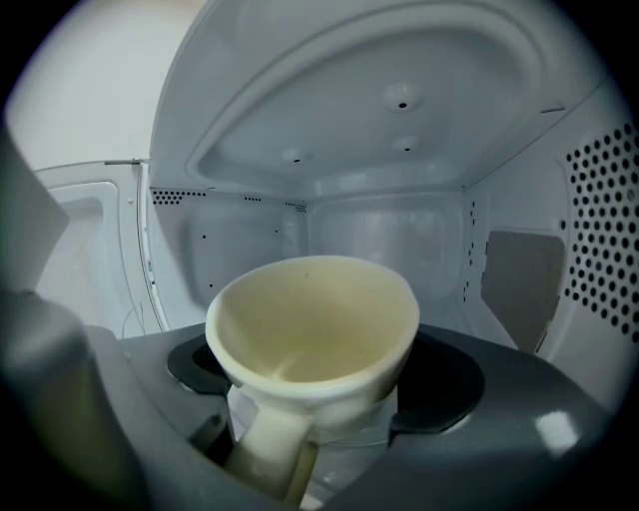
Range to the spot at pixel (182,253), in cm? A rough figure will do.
12 cm

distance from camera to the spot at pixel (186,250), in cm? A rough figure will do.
12 cm

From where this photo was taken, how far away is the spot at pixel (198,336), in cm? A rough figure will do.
5 cm

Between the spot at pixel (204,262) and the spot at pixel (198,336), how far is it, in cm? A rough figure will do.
12 cm

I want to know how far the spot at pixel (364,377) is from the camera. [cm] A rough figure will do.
4 cm

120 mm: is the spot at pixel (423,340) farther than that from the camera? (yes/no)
no

